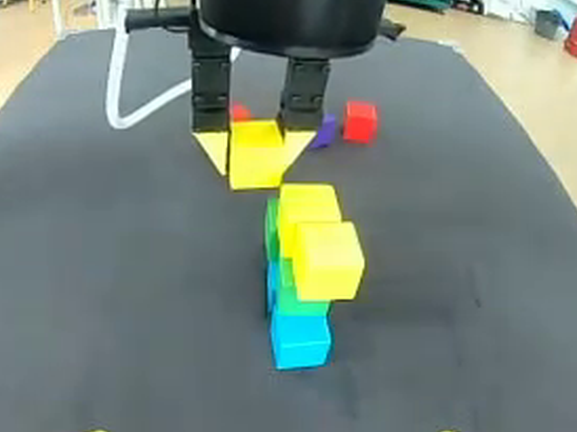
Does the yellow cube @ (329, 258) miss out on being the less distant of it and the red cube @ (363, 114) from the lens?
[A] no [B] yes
[A] no
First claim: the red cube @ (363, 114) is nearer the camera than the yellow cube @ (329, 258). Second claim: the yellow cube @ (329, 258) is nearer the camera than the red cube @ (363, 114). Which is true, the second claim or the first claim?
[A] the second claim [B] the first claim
[A] the second claim
